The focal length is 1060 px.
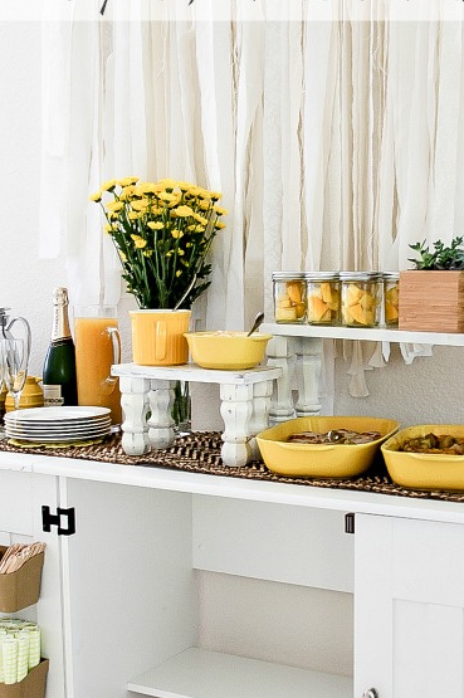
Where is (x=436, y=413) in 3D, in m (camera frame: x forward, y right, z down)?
(2.45, 0.48, 0.15)

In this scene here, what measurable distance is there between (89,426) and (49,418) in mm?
97

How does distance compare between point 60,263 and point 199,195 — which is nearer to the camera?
point 199,195

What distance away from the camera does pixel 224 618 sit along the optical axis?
110 inches

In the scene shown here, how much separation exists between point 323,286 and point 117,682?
1.07 metres

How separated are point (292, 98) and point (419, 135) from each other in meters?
0.34

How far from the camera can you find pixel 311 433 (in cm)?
236

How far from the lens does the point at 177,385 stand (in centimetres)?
263

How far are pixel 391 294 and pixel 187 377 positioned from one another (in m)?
0.47

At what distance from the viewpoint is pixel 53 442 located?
8.28 ft

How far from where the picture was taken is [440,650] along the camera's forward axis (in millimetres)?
1928

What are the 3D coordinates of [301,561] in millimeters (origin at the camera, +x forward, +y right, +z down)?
(2630, 173, 532)

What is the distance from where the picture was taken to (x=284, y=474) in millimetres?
2189

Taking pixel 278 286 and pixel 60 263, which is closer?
pixel 278 286

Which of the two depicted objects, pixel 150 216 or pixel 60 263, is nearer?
pixel 150 216

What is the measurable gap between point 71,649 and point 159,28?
154 cm

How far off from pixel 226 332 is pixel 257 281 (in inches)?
11.4

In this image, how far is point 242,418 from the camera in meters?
2.27

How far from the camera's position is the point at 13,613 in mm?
2368

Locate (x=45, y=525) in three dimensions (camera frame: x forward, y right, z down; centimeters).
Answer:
(239, -42, 40)

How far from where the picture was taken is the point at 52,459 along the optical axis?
7.92 feet
